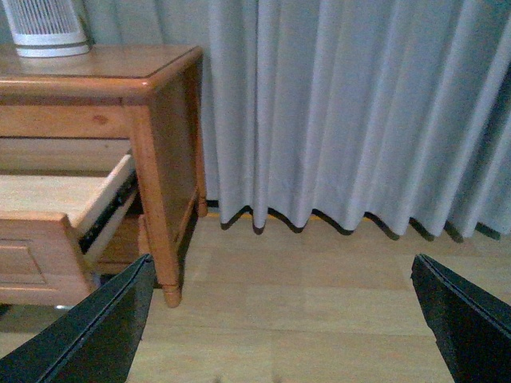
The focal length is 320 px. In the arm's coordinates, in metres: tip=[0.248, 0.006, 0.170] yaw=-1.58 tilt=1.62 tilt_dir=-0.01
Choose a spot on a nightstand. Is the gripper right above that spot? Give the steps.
Nightstand: pixel (156, 159)
Spot straight below the gripper: below the picture
Offset right in the picture ≈ -0.168 m
Offset up in the picture ≈ 0.386 m
Picture right, in the arm's axes = (cos(yaw), sin(yaw)) = (cos(-1.58), sin(-1.58)) = (-0.009, -1.000)
Picture up, in the arm's axes = (-sin(yaw), cos(yaw)) = (1.000, -0.009)
Move = offset right × picture right + offset up × picture up = -0.168 × (-0.009, -1.000) + 0.386 × (1.000, -0.009) = (0.388, 0.165) m
Goal = tip + move = (0.248, 0.006) + (0.388, 0.165) = (0.636, 0.171) m
Length of the move = √(0.388² + 0.165²) = 0.422 m
Lined up (within 0.02 m)? 0.422 ≥ 0.02, so no
